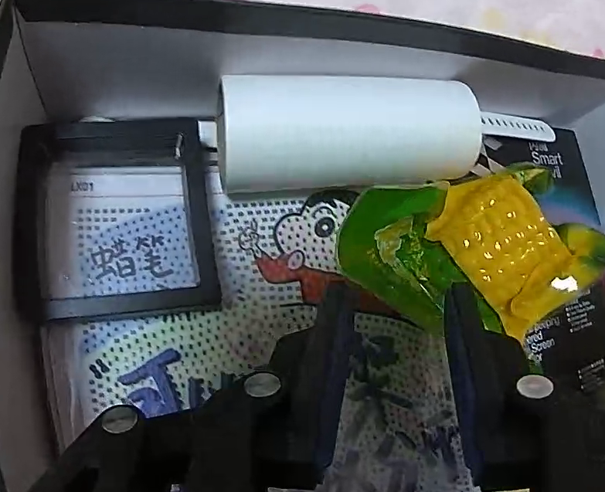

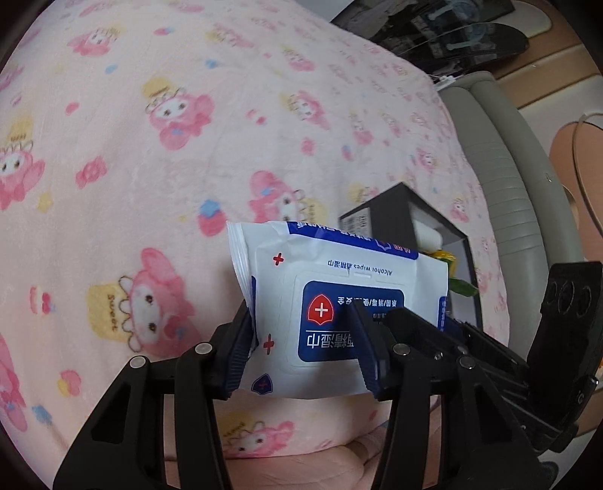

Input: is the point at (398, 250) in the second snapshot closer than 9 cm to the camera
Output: no
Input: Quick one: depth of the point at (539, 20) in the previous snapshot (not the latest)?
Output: 29.2 cm
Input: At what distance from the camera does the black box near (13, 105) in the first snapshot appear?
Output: 12.8 cm
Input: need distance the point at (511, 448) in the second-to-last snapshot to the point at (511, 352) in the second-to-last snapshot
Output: 2.7 cm
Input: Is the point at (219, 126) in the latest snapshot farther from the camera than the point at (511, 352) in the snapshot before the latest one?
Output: yes
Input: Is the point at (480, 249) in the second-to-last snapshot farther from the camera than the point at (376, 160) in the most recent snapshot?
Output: no
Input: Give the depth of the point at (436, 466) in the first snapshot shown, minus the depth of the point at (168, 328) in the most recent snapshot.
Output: 3.1 cm
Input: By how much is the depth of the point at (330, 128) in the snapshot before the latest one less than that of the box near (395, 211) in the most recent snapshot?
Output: 8.4 cm
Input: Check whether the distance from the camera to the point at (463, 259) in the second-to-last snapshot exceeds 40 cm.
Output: no
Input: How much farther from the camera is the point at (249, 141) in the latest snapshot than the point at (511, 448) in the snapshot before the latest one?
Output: 16.7 cm
